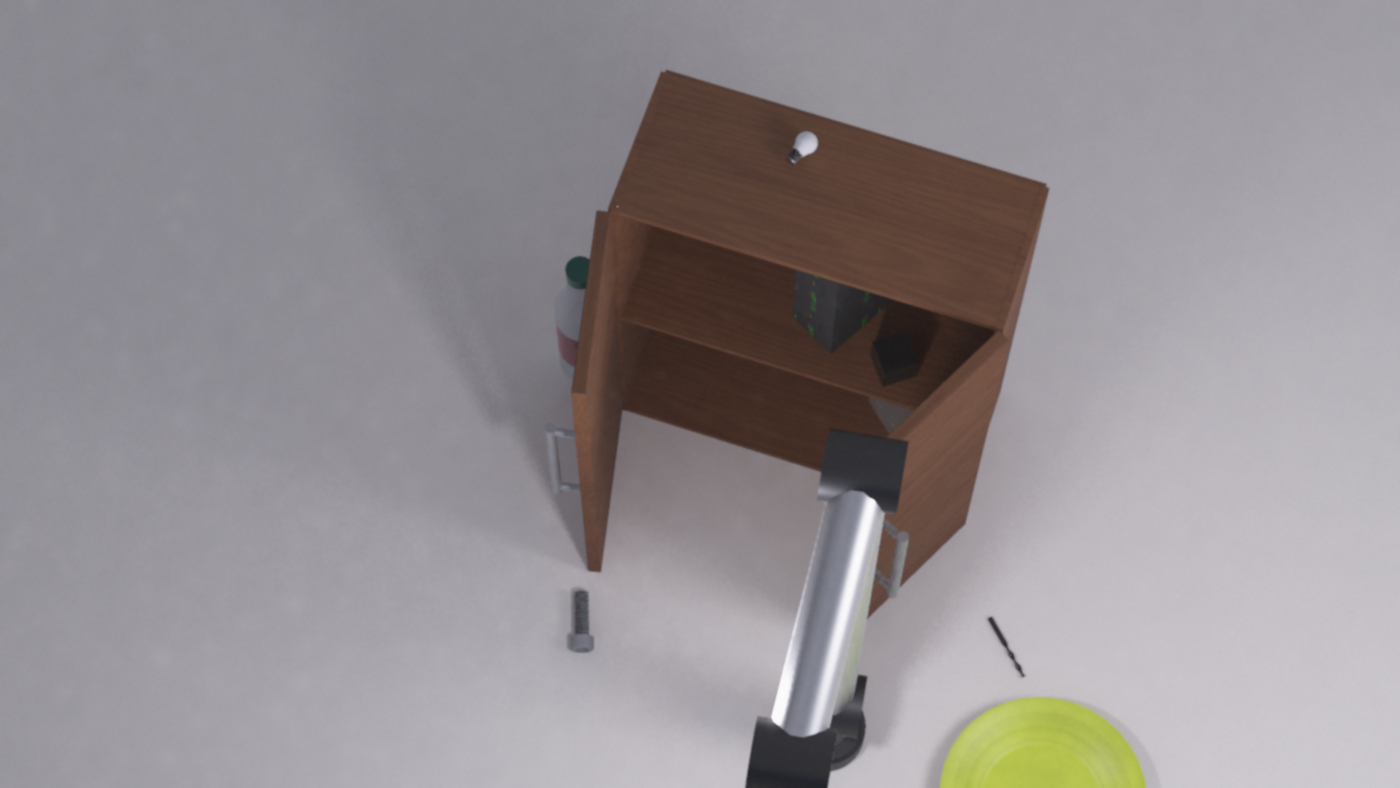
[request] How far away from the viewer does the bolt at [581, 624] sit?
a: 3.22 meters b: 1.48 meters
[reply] a
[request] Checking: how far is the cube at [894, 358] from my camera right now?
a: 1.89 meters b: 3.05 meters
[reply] b
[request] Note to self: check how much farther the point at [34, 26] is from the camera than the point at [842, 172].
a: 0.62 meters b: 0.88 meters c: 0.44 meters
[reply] a
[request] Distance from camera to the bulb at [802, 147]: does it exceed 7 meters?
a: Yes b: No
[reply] b
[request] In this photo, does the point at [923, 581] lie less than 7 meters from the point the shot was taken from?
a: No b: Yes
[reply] b
